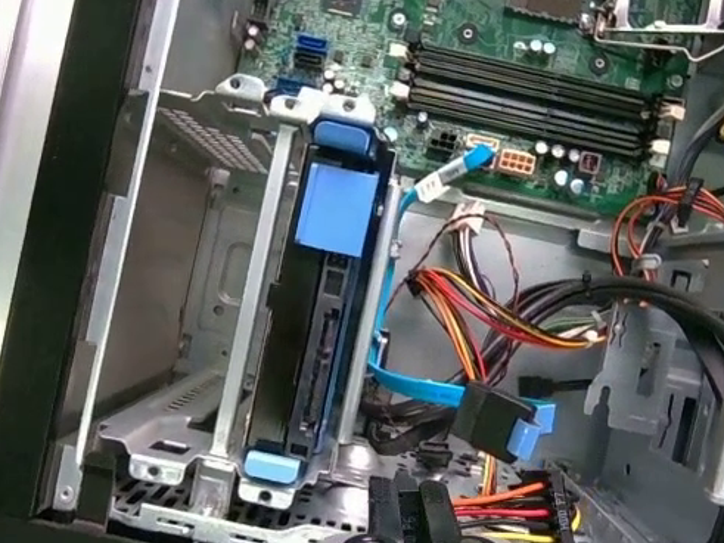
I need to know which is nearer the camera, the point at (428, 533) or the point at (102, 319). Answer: The point at (428, 533)
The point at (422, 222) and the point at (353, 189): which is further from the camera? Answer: The point at (422, 222)
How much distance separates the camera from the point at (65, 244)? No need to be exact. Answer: Roughly 167 mm
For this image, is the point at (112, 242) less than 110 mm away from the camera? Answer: No
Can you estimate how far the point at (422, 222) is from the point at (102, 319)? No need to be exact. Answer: Roughly 198 mm
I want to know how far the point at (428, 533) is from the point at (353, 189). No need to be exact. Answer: Roughly 102 mm
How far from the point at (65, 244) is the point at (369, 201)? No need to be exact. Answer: Roughly 89 mm
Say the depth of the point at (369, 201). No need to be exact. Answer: Roughly 183 mm
